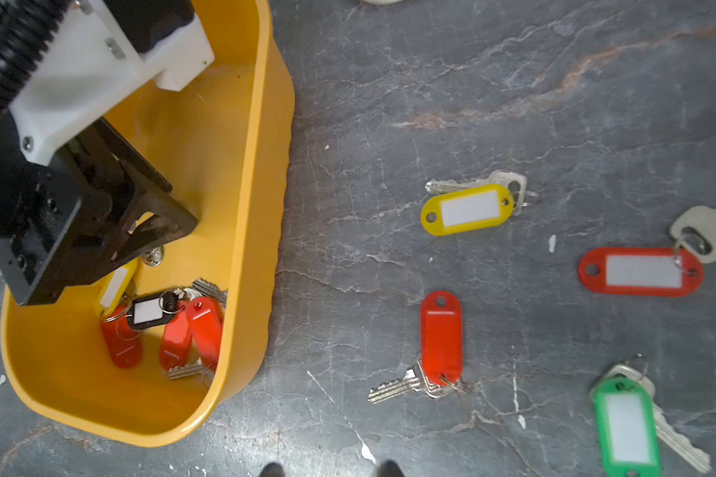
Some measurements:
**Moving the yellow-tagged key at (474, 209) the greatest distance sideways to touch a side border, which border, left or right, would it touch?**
left

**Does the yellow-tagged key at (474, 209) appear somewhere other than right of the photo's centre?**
no

